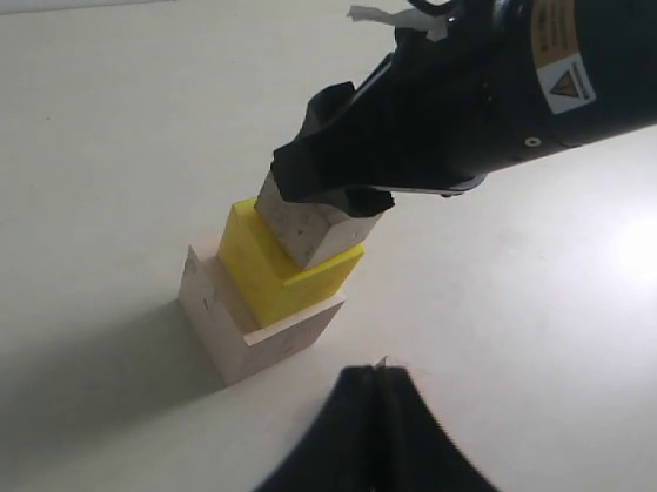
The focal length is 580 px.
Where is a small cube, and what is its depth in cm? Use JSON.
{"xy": [241, 349], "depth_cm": 37.4}
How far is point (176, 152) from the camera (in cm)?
51.5
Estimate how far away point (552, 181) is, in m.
0.690
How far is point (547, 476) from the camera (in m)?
0.480
